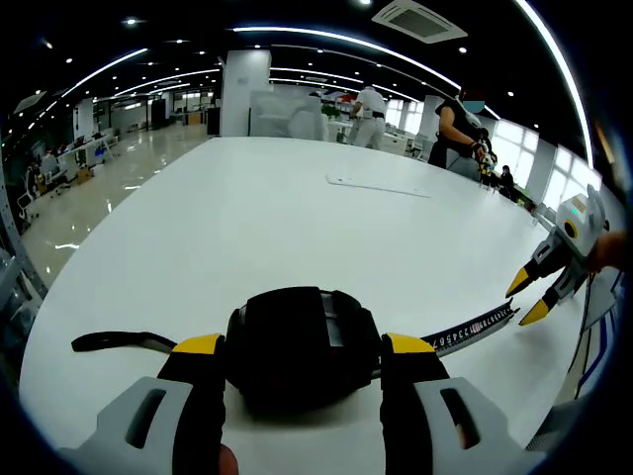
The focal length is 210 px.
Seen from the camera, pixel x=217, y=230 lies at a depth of 0.264 meters.
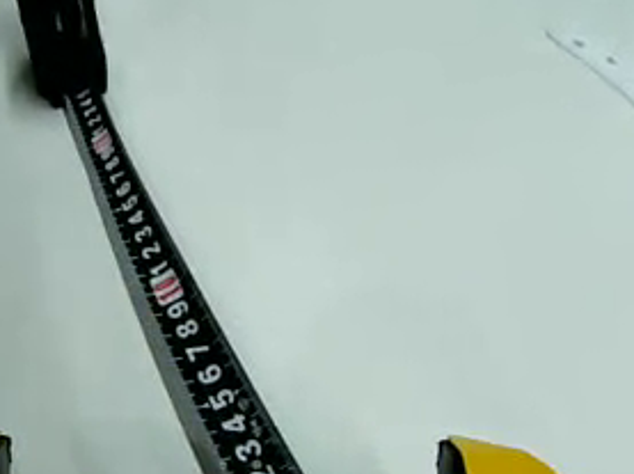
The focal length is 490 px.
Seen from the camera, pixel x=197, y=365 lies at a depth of 0.167 meters.
